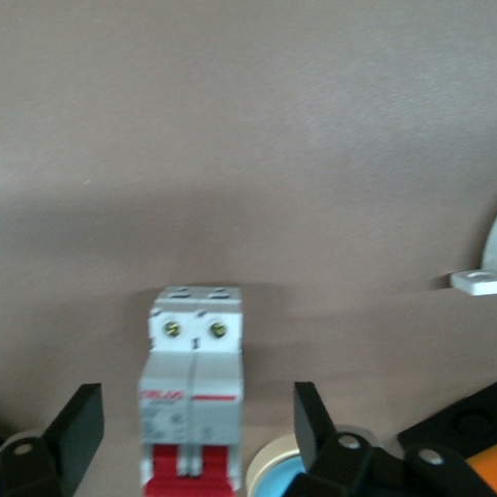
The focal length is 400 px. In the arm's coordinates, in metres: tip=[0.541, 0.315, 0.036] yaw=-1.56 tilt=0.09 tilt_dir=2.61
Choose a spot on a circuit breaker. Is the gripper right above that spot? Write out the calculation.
Circuit breaker: pixel (193, 404)
Where the gripper would land: (197, 395)
Offset right in the picture ≈ 0.000 m
Offset up in the picture ≈ 0.011 m (measured in the arm's xy plane; from this camera angle, the point appears below the landing spot)
Picture right, in the arm's axes = (cos(yaw), sin(yaw)) = (cos(-1.56), sin(-1.56)) = (0.011, -1.000)
Picture up, in the arm's axes = (-sin(yaw), cos(yaw)) = (1.000, 0.011)
Move = offset right · picture right + offset up · picture up = 0.000 · (0.011, -1.000) + 0.011 · (1.000, 0.011) = (0.011, 0.000) m
Target = tip + move = (0.541, 0.315) + (0.011, 0.000) = (0.552, 0.315) m
Length of the move = √(0.011² + 0.000²) = 0.011 m
Lined up (within 0.02 m)? 0.011 < 0.02, so yes
